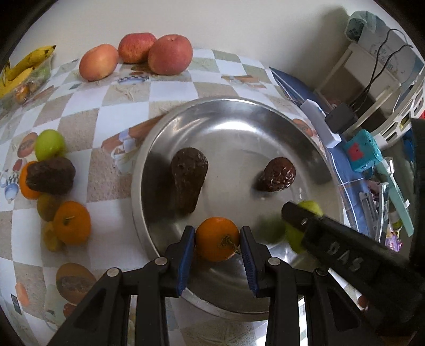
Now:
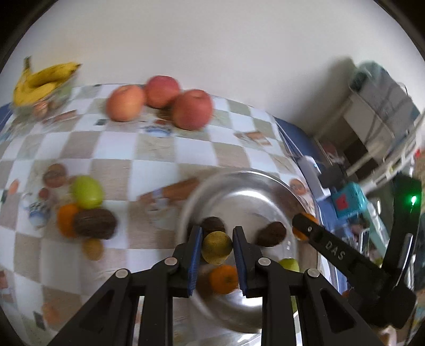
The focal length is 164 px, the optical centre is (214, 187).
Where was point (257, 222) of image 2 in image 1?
[255, 163]
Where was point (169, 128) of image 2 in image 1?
[145, 76]
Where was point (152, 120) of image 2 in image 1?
[127, 73]
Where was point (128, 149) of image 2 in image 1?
[98, 100]
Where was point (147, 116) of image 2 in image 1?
[122, 72]
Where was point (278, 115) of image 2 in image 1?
[273, 65]
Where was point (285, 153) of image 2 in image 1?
[284, 97]
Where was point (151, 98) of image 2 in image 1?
[125, 53]
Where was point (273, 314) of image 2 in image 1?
on the gripper
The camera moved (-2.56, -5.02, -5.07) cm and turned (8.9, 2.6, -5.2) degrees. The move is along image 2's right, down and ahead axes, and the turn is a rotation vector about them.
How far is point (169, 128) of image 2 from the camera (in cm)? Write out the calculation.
Match in image 1: (145, 76)
Lens distortion: too large to triangulate
Depth ≈ 27.3 cm
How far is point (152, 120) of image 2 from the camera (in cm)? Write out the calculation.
Match in image 1: (127, 73)
Lens distortion: too large to triangulate
Depth ≈ 27.3 cm
